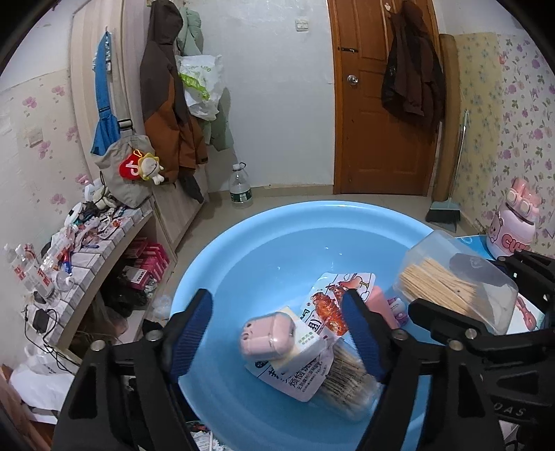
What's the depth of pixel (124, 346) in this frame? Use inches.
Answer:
2.5in
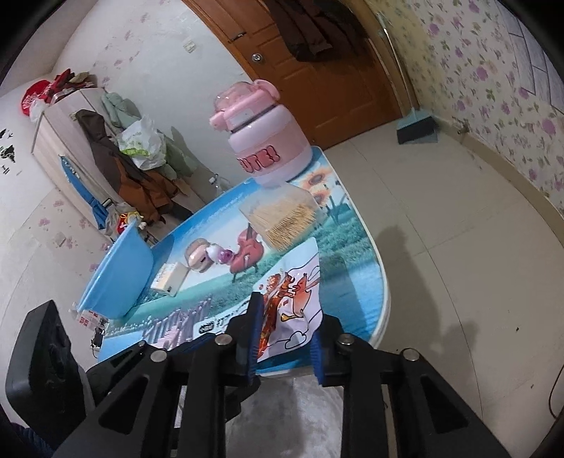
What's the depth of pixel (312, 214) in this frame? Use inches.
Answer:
8.5in
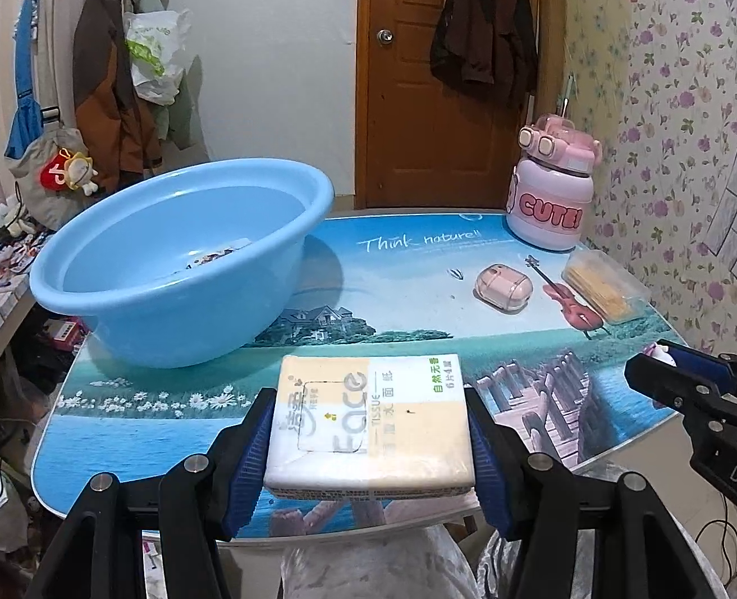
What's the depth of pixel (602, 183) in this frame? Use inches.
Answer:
47.0in
